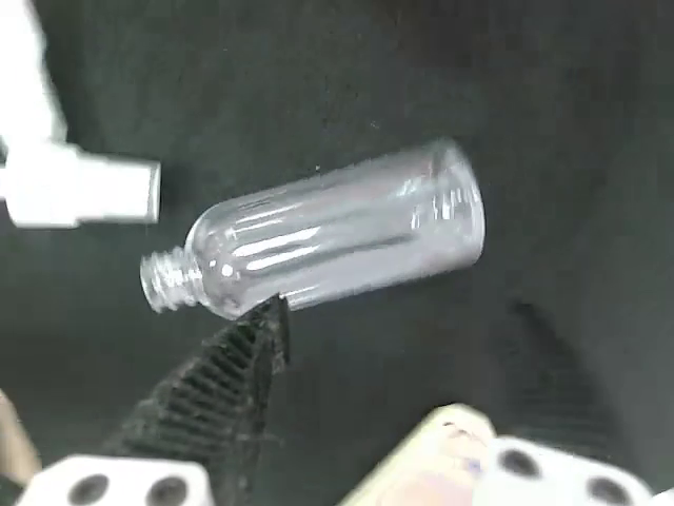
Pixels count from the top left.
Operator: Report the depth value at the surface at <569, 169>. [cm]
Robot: 20.4 cm
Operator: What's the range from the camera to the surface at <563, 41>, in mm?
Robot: 183 mm
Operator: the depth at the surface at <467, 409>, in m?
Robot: 0.239 m
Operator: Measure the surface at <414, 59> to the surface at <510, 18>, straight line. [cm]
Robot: 3.9 cm
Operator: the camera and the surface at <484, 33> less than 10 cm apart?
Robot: no
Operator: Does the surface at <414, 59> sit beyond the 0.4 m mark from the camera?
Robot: no
